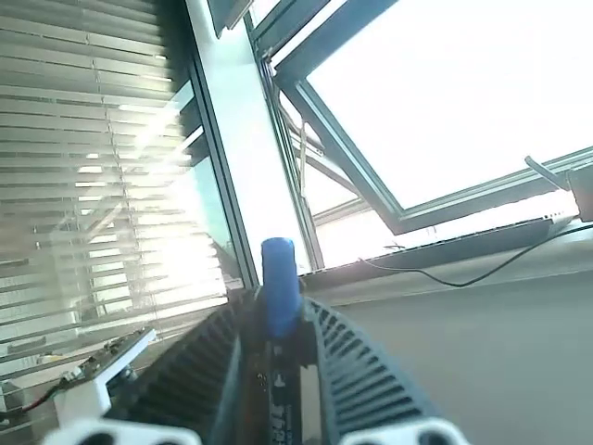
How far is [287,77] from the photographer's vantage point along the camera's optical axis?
2.654 feet

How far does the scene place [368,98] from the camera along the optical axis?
782 millimetres

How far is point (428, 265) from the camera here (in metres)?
0.488

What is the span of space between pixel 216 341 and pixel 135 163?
0.696m

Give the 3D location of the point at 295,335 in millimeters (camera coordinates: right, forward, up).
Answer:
(-4, 121, -32)

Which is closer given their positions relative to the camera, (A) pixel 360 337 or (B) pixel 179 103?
(A) pixel 360 337

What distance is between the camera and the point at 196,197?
0.775 m

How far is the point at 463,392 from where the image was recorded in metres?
0.513

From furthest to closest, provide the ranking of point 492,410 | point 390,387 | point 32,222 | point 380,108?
point 380,108 → point 32,222 → point 492,410 → point 390,387

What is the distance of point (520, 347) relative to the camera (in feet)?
1.494

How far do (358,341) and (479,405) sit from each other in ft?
1.570

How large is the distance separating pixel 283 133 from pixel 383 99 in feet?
0.681

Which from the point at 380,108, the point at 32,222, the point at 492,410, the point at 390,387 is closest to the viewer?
the point at 390,387

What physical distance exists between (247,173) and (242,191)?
0.125 feet

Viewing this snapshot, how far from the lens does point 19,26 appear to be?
2.139ft

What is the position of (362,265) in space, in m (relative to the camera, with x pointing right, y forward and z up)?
(0.072, 0.555, -0.057)

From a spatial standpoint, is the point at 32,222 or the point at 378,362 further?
the point at 32,222

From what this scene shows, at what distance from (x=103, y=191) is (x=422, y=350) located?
0.553 meters

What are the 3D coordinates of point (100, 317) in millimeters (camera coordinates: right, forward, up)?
(-319, 644, -145)

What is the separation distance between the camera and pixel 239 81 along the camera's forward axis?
2.673 ft

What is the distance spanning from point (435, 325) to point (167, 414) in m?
0.499

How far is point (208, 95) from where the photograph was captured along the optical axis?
77.4 centimetres

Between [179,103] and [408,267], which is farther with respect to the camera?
[179,103]
